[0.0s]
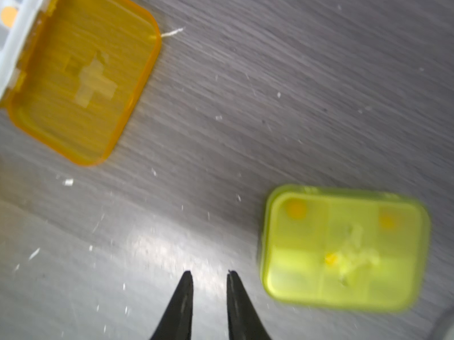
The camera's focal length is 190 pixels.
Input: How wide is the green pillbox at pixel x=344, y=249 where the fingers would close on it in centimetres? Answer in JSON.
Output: {"answer_cm": 7.9}
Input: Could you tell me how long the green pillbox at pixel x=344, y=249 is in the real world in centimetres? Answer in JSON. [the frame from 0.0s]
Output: {"answer_cm": 11.3}
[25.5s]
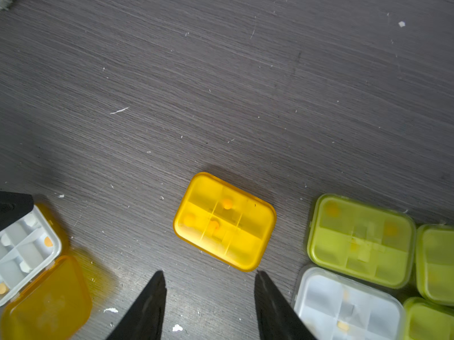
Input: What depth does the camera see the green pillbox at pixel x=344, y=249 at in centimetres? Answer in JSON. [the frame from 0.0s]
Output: {"answer_cm": 13.1}
